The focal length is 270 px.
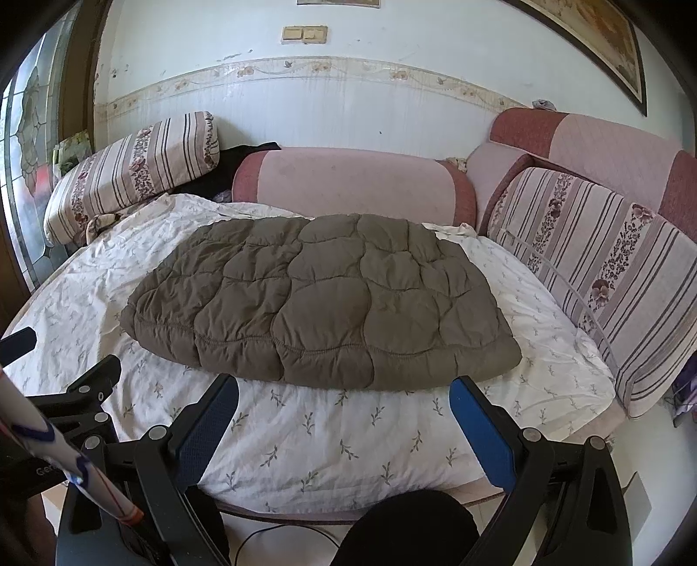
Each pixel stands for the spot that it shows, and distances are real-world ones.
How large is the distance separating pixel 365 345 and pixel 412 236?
247 mm

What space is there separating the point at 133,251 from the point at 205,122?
49.0cm

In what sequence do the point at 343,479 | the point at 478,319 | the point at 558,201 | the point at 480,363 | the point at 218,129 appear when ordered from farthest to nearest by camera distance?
the point at 218,129, the point at 558,201, the point at 478,319, the point at 480,363, the point at 343,479

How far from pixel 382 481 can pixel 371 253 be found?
0.29 meters

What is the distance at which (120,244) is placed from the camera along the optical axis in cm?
55.7

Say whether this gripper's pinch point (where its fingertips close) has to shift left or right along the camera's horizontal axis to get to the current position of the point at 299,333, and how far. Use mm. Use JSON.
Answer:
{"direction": "left", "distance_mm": 48}

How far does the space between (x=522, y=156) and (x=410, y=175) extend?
0.42 meters

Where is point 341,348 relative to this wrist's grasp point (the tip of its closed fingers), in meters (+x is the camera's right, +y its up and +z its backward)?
(-0.005, -0.013, -0.142)

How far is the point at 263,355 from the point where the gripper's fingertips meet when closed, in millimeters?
160

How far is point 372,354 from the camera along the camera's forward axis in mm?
272

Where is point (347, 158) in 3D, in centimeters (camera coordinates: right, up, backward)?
(0.9, 45.2, -76.9)

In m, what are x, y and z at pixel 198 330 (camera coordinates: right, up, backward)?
(-0.161, -0.034, -0.264)

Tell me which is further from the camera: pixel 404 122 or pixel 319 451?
pixel 404 122

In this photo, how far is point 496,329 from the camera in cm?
30.3

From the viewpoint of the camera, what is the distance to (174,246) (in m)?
0.56

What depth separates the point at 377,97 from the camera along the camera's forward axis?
2.639 ft

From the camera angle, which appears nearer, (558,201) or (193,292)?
(193,292)

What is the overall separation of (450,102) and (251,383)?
116.2cm

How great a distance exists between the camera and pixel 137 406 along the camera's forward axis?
0.760ft

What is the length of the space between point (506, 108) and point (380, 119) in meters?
0.59

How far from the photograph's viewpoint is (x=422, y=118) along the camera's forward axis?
2.795 feet

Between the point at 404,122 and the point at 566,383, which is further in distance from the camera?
the point at 404,122

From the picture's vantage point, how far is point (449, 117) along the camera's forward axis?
84.0 centimetres

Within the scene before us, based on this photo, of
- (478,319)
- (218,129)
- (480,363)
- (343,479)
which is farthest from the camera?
(218,129)

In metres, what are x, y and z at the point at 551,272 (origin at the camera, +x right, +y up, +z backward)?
(0.519, 0.069, -0.525)

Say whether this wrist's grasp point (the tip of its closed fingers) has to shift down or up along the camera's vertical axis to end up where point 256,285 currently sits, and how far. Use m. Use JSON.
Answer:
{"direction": "up", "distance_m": 0.055}

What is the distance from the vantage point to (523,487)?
45 millimetres
